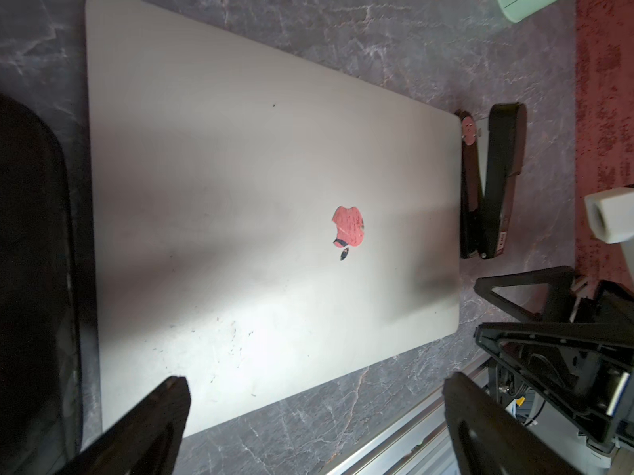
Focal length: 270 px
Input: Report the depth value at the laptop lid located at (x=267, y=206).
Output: 16.9 centimeters
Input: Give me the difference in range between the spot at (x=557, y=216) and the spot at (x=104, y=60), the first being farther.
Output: 34.2 centimeters
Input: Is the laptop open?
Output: No, it's closed.
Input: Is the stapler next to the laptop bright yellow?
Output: No, it's black.
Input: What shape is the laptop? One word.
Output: Rectangular
